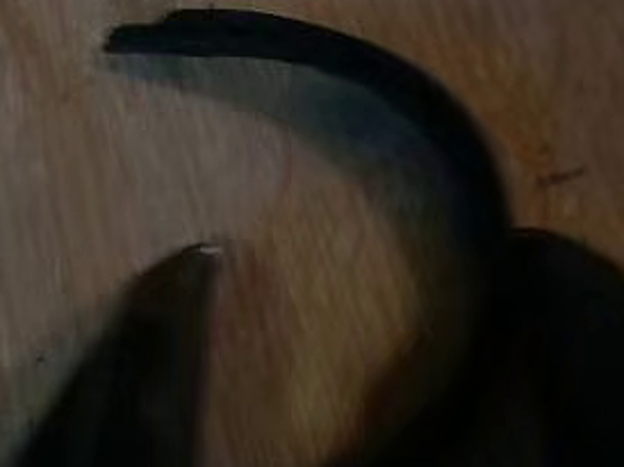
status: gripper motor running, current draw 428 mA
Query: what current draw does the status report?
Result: 428 mA
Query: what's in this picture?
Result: a dim close-up of a curved dark strip over a brownish, wood-like surface, with dark gripper fingers poking in at the bottom.
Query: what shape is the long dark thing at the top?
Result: it's bent in an arc, a bit like a hook.
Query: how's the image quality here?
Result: dark and pretty blurry
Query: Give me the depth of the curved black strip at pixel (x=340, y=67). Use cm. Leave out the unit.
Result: 11.5
